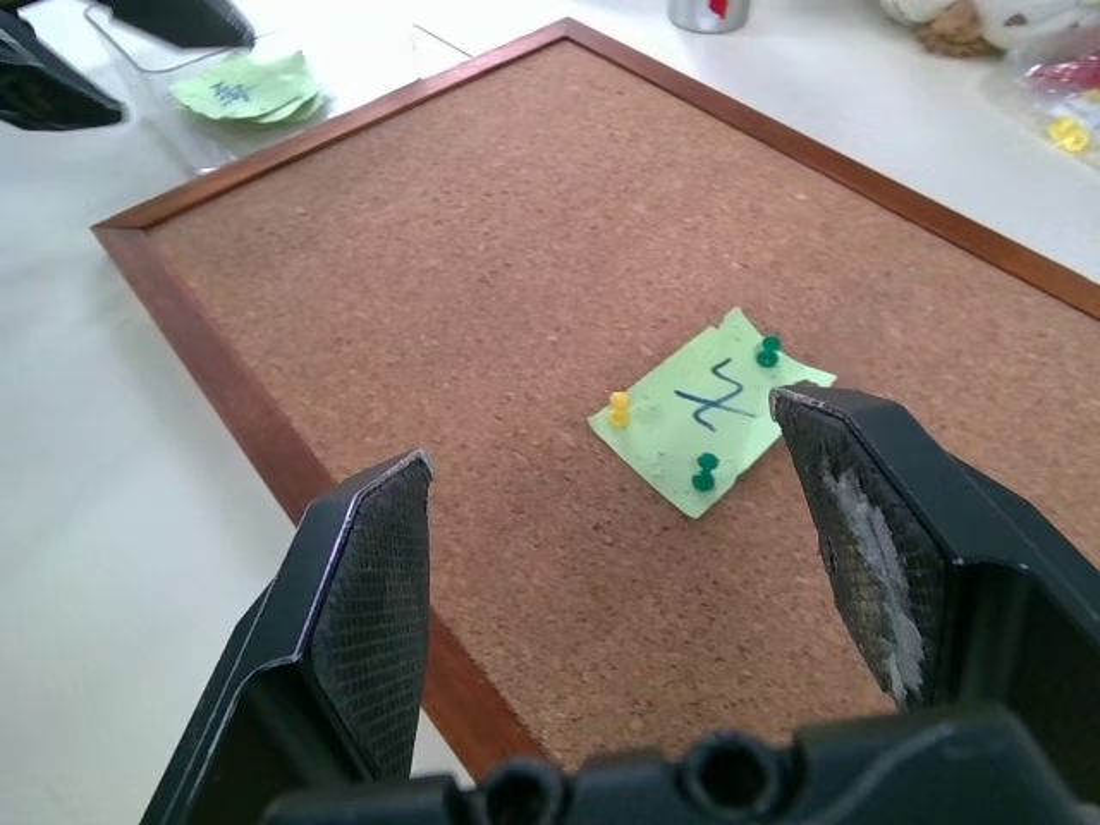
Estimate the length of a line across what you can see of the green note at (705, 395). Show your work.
Real size ≈ 4.9 cm
Edge pixels: (668, 359), (763, 451)
Size in pixels = √((763 − 668)² + (451 − 359)²) = 132 px
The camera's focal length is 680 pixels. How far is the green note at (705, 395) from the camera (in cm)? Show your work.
Distance = focal length × real size / size in pixels = 680 × 4.9 / 132 = 25.2 cm
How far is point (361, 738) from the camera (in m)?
0.068
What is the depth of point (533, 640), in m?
0.196
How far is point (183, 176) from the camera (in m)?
0.333
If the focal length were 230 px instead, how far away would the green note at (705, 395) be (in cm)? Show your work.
Distance = focal length × real size / size in pixels = 230 × 4.9 / 132 = 8.5 cm
